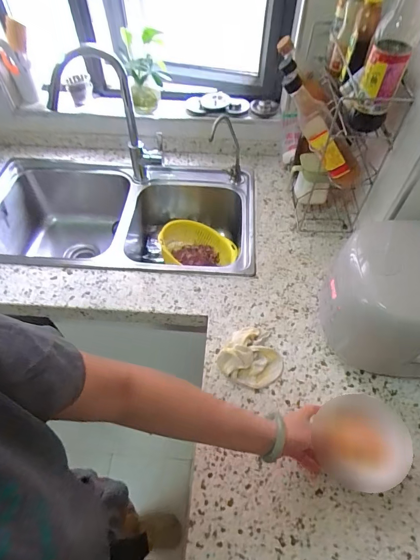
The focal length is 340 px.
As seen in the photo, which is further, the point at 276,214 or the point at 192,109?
the point at 192,109

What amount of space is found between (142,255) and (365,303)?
0.668 m

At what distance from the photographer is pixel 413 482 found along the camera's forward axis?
0.556 metres

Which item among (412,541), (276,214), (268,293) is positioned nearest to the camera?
(412,541)

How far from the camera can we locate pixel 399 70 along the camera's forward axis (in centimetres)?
54.0

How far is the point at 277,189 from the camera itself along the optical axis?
3.190 ft

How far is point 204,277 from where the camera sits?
788 millimetres

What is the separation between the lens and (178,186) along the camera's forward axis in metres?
0.999

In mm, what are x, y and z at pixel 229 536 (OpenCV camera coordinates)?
(29, 385, 513)

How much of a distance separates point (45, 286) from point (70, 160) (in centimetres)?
46.9

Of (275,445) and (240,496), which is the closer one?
(275,445)

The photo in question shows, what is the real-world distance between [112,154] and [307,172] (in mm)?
600

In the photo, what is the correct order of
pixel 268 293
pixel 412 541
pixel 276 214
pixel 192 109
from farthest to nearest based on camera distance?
pixel 192 109
pixel 276 214
pixel 268 293
pixel 412 541

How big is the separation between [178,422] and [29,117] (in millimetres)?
1026

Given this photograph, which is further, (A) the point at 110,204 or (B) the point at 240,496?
(A) the point at 110,204

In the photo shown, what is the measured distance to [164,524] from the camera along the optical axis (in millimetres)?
1118

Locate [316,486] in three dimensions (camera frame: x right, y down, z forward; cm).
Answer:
(17.2, 33.3, 55.2)

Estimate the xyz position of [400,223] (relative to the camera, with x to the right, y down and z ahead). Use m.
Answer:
(0.343, -0.102, 0.618)

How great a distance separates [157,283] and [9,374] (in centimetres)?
52.3

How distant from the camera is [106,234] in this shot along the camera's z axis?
1.147 m

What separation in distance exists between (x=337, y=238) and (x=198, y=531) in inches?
26.90

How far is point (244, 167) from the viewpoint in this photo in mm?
1009

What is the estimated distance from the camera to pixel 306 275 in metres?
0.801
